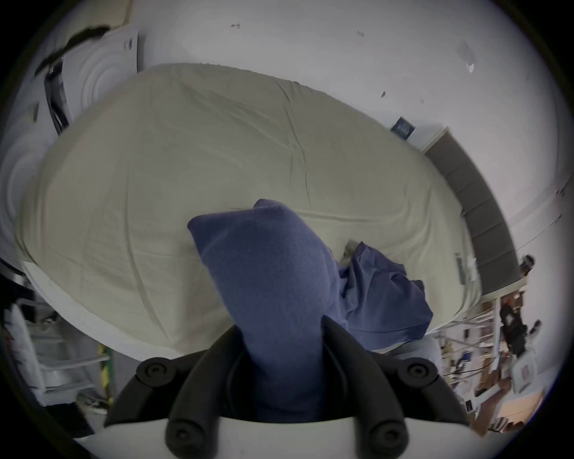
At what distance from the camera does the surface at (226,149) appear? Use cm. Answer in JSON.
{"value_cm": 31.0}

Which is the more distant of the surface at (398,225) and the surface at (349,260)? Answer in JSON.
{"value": "surface at (398,225)"}

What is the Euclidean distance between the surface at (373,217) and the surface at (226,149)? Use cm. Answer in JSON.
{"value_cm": 34.9}

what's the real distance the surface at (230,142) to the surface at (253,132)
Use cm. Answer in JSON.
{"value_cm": 6.7}

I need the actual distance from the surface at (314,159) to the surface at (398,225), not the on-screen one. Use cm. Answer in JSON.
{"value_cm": 26.5}

